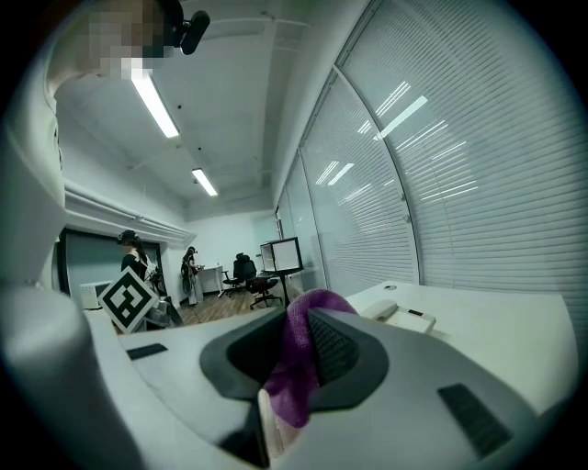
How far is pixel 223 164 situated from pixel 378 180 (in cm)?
375.9

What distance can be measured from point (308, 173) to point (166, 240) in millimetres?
3903

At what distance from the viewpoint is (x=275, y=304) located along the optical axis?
2651mm

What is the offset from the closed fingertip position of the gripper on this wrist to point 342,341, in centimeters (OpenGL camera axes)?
(3.3, -0.5, 4.1)

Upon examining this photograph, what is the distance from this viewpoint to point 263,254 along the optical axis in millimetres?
2288

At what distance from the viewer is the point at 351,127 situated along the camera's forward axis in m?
0.77

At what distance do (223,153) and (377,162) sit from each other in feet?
11.13

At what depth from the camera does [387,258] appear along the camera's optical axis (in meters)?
0.72

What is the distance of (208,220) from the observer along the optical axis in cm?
414.3

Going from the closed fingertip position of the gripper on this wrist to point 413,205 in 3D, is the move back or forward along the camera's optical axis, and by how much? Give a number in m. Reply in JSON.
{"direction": "forward", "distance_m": 0.418}

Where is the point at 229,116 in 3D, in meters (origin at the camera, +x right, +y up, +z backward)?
(-1.182, 2.170, -1.829)

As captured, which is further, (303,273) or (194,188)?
(194,188)

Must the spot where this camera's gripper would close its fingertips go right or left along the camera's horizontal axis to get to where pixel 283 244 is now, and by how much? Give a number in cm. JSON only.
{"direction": "left", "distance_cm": 17.3}

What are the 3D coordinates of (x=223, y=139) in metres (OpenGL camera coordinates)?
(-1.516, 2.072, -2.345)

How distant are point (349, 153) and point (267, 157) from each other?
3.10 m

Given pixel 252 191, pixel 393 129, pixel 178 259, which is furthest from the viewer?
pixel 252 191

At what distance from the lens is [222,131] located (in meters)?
2.13

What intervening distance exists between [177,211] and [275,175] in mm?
3206

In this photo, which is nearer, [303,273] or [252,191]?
[303,273]

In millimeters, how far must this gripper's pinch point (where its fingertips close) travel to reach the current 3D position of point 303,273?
2450

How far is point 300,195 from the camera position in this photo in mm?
1985

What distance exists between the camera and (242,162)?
129.75 inches

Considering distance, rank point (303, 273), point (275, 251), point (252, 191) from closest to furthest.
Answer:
point (275, 251)
point (303, 273)
point (252, 191)

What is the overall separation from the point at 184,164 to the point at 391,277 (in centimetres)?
411.9

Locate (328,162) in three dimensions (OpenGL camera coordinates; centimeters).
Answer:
(29.0, 69.8, -114.6)

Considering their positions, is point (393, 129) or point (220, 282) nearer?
point (393, 129)

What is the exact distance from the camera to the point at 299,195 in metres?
2.01
